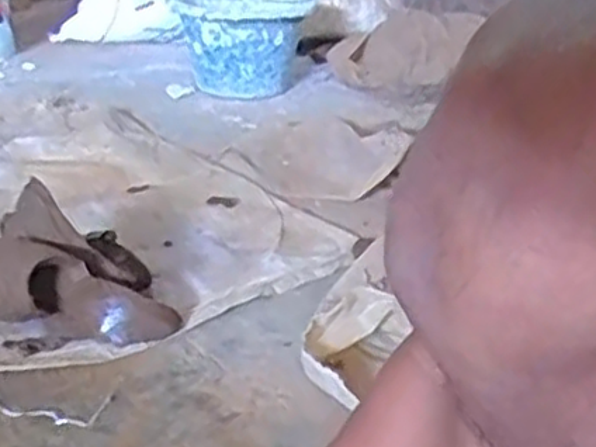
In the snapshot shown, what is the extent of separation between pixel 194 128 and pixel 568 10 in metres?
1.184

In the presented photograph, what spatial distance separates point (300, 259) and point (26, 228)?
0.301 m

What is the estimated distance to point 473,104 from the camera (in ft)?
0.682

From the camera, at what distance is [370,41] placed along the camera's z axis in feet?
5.310

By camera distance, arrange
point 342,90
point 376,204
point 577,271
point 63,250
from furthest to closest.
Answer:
point 342,90
point 376,204
point 63,250
point 577,271

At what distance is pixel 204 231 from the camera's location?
1.039 meters

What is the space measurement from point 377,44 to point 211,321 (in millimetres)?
885

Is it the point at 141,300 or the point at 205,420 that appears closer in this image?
the point at 205,420

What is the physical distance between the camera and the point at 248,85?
1474 millimetres

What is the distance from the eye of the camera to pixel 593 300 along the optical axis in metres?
0.196

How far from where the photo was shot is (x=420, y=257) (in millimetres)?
228

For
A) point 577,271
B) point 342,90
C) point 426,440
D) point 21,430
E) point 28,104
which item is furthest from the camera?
point 342,90

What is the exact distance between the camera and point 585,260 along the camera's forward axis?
189 mm

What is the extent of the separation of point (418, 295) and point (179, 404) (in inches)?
21.90

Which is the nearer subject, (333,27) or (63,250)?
(63,250)

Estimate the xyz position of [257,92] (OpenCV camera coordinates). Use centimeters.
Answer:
(-6.7, -22.0, 149.1)

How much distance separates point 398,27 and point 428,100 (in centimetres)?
18.6

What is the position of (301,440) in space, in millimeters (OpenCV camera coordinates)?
(3, 179, 716)

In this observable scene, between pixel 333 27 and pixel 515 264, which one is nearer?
pixel 515 264

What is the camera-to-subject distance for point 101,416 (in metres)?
0.727

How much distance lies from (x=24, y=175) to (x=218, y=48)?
41.1 centimetres

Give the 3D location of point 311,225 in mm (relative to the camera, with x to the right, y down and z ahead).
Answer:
(16, 3, 1061)

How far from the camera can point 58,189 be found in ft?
3.719
